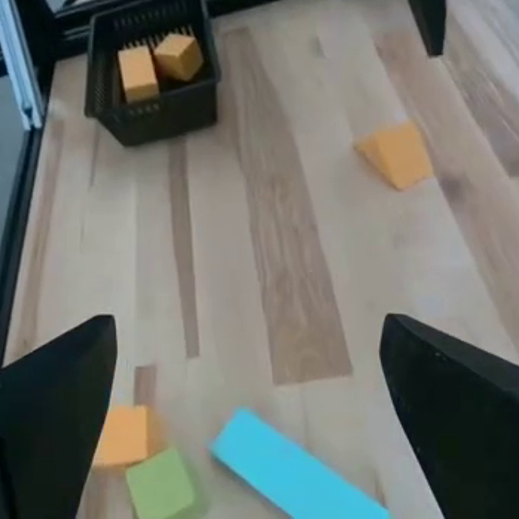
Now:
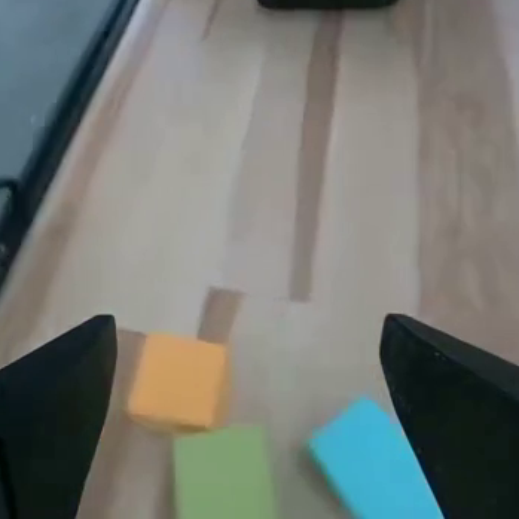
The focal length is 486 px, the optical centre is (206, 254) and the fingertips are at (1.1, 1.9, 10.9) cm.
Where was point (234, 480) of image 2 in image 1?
[165, 486]
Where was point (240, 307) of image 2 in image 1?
[157, 374]
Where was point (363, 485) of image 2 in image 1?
[248, 466]
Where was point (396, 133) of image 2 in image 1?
[235, 220]
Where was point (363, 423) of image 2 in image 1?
[241, 427]
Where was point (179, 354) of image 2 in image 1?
[119, 420]
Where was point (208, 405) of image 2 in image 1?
[143, 446]
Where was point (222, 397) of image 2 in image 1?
[150, 438]
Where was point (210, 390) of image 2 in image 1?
[143, 436]
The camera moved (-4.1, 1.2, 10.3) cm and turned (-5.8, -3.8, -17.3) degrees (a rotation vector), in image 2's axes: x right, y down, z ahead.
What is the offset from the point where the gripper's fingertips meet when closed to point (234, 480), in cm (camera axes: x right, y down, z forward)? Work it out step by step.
Match in image 1: (165, 486)
Lens distortion: small
With the camera's turn undone = (165, 486) rotated by (5.8, 3.8, 17.3) degrees = (141, 411)
Parallax in x = 141 - 234 = -93 px
Pixels from centre = 141 - 206 = -65 px
Depth = (focal length * move right - pixels from centre * move ahead) / parallax = (486 * (-4.1) - (-65) * 10.3) / (-93) = (-1992.6 - (-669.5)) / (-93) = -1323.1 / (-93) = 14.2 cm
Right of the camera = (x - centre x) * depth / focal length = (234 - 206) * 14.2 / 486 = 0.8 cm
Down from the camera = (y - centre y) * depth / focal length = (480 - 254) * 14.2 / 486 = 6.6 cm
From the fingertips = (right, down, depth) - fingertips = (0.8, 6.6, 14.2) - (1.1, 1.9, 10.9) = (-0.3, 4.7, 3.3) cm
Would the fingertips close on that exact spot? no
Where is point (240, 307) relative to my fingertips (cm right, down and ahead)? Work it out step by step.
Match in image 1: (157, 374)
Lens distortion: small
With the camera's turn undone = (157, 374) rotated by (5.8, 3.8, 17.3) degrees = (164, 308)
Parallax in x = 164 - 240 = -76 px
Pixels from centre = 164 - 206 = -42 px
Depth = (focal length * move right - pixels from centre * move ahead) / parallax = (486 * (-4.1) - (-42) * 10.3) / (-76) = (-1992.6 - (-432.6)) / (-76) = -1560 / (-76) = 20.5 cm
Right of the camera = (x - centre x) * depth / focal length = (240 - 206) * 20.5 / 486 = 1.4 cm
Down from the camera = (y - centre y) * depth / focal length = (307 - 254) * 20.5 / 486 = 2.2 cm
From the fingertips = (right, down, depth) - fingertips = (1.4, 2.2, 20.5) - (1.1, 1.9, 10.9) = (0.3, 0.3, 9.6) cm
Would the fingertips close on that exact spot? no
